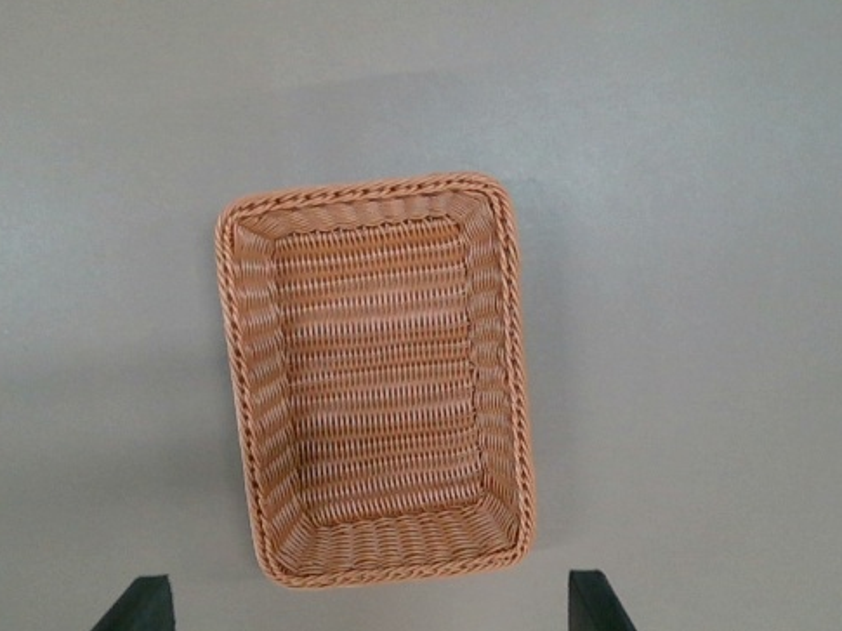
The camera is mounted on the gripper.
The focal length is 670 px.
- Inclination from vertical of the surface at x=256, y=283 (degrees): 25°
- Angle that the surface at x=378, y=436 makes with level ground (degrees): 1°
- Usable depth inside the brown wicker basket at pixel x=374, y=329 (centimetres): 5.8 cm
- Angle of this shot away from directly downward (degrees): 6°
